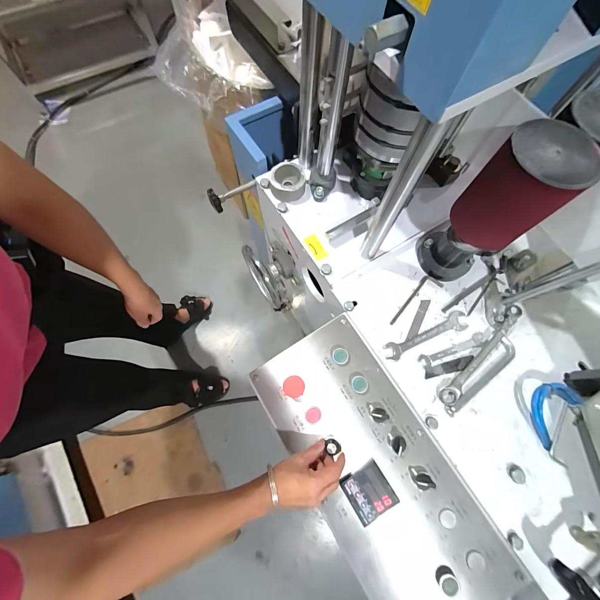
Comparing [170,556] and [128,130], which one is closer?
[170,556]

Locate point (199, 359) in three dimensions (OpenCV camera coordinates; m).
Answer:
(-0.429, 0.254, 1.199)

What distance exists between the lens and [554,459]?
473mm

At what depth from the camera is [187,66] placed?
81.5 cm

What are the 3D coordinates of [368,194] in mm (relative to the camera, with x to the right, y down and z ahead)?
(147, -227, 602)

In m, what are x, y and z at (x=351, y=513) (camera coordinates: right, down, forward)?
(0.087, 0.359, 0.471)

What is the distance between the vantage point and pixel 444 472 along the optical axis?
469 millimetres

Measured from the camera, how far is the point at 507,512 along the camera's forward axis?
447 millimetres

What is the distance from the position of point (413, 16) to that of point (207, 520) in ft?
1.892

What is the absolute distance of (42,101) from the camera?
1592 mm

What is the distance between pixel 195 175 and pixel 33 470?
1.448 m

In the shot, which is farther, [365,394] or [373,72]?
[365,394]

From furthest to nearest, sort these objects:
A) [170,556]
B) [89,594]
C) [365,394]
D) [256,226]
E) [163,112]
[163,112] > [256,226] > [365,394] > [170,556] > [89,594]

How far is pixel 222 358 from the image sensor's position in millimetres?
1203

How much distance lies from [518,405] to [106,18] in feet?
9.461

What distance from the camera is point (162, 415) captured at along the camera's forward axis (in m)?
1.127

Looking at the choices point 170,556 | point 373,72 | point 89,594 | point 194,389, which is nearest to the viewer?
point 89,594

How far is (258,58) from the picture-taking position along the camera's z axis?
0.643 metres

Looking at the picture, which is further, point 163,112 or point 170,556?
point 163,112

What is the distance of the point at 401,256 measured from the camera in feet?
1.943

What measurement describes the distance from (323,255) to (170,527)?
1.580 feet

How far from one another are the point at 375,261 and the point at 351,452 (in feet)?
1.200

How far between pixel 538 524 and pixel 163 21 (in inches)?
116.05
